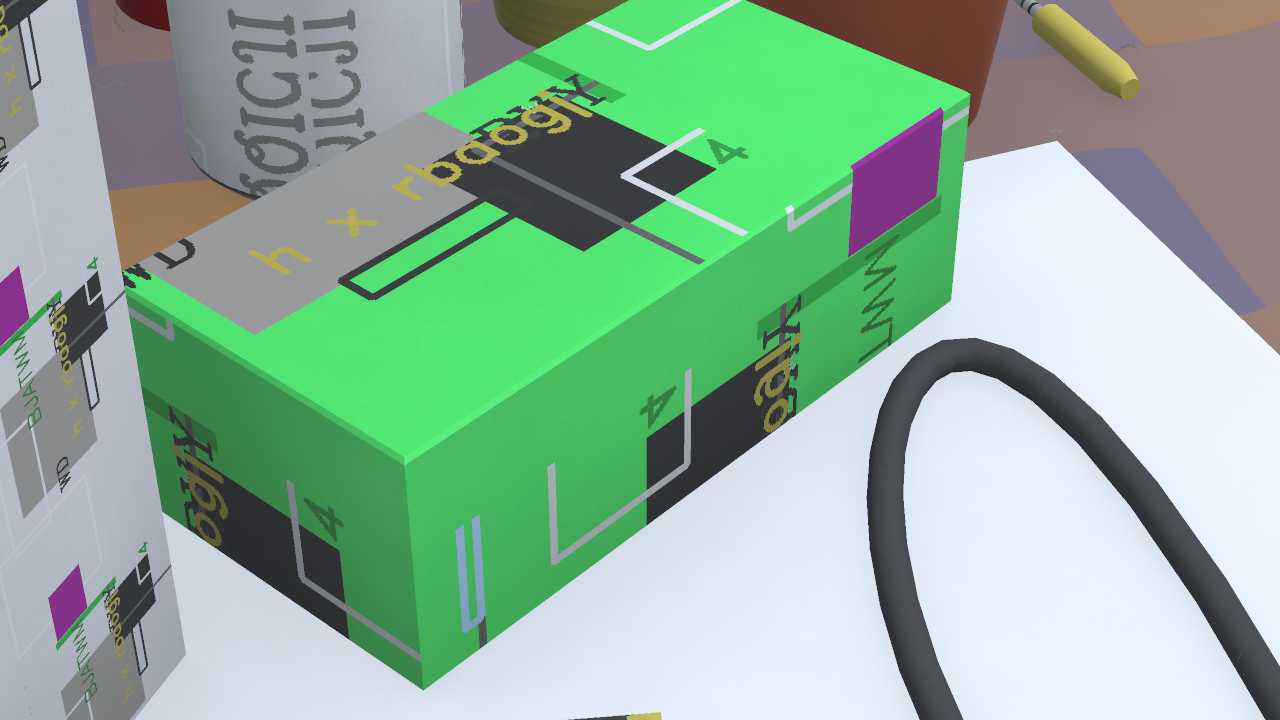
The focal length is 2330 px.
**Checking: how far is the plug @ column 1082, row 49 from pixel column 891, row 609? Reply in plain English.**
Straight-line distance, the plug @ column 1082, row 49 to pixel column 891, row 609: 0.211 meters.

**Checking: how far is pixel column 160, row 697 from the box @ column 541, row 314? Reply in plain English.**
Straight-line distance, pixel column 160, row 697 to the box @ column 541, row 314: 0.093 meters.

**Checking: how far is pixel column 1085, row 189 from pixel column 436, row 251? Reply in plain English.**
Straight-line distance, pixel column 1085, row 189 to pixel column 436, row 251: 0.178 meters.

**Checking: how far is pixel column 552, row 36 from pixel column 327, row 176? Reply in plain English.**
Straight-line distance, pixel column 552, row 36 to pixel column 327, row 176: 0.157 meters.

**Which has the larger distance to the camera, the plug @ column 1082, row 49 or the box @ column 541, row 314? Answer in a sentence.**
Out of the plug @ column 1082, row 49 and the box @ column 541, row 314, the one further from the camera is the plug.

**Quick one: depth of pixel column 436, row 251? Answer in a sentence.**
From the look of it, pixel column 436, row 251 is 0.419 meters from the camera.

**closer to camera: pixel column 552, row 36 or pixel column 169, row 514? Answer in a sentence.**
From the camera's viewpoint, the closer of pixel column 552, row 36 and pixel column 169, row 514 is pixel column 169, row 514.

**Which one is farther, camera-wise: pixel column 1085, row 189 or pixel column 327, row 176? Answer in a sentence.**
For pixel column 1085, row 189 versus pixel column 327, row 176, the deeper object is pixel column 1085, row 189.

